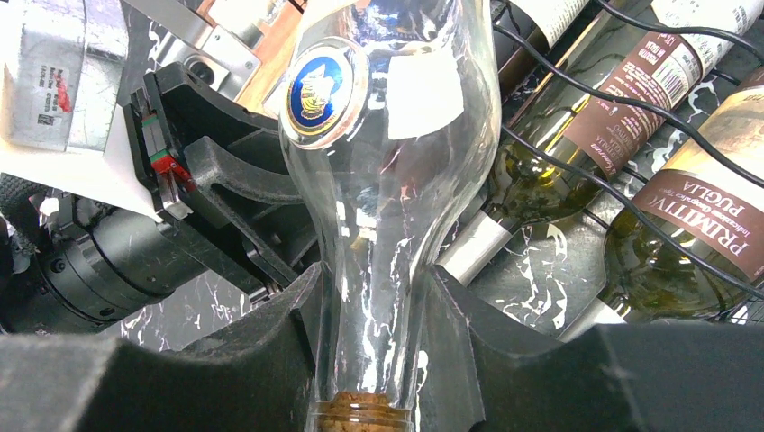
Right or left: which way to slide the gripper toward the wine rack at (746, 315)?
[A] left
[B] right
B
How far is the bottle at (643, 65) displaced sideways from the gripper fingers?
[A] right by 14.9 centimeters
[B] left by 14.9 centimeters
A
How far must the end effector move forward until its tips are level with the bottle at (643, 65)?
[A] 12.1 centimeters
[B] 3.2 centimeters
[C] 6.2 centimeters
A
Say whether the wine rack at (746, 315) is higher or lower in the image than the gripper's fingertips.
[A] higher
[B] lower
B
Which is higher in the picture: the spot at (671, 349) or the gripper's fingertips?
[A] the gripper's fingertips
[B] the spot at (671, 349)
A
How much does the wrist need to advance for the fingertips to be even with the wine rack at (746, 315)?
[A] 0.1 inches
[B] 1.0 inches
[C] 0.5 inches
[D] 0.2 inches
B
